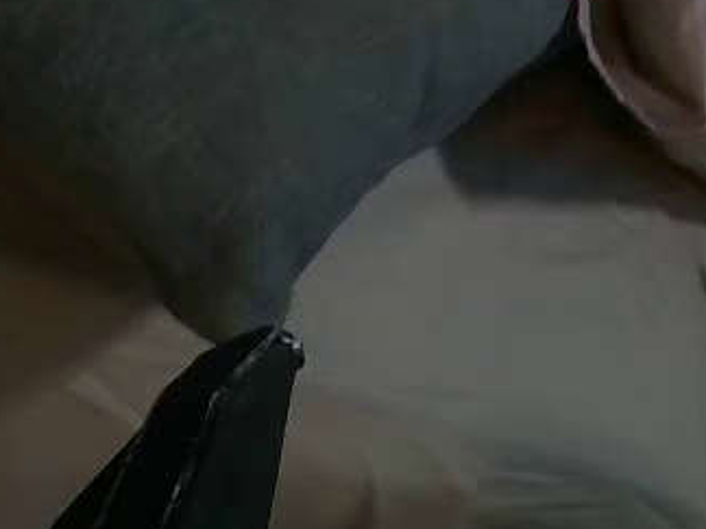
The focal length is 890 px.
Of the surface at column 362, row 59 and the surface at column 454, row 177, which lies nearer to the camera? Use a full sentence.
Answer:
Looking at the surface at column 362, row 59 and the surface at column 454, row 177, the camera sits closer to the surface at column 362, row 59.
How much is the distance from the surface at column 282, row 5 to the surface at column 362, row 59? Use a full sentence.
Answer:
The actual distance between the surface at column 282, row 5 and the surface at column 362, row 59 is close to 2.8 cm.
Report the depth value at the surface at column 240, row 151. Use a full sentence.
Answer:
From the viewpoint of this photo, the surface at column 240, row 151 is 21.6 cm away.
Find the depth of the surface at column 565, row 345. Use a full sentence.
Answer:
The z-distance from the camera to the surface at column 565, row 345 is 43.3 cm.
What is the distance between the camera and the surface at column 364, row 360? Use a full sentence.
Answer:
Seen from the camera, the surface at column 364, row 360 lies at a depth of 36.2 cm.
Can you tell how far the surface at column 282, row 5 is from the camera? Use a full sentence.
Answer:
The image puts the surface at column 282, row 5 at a depth of 23.7 cm.
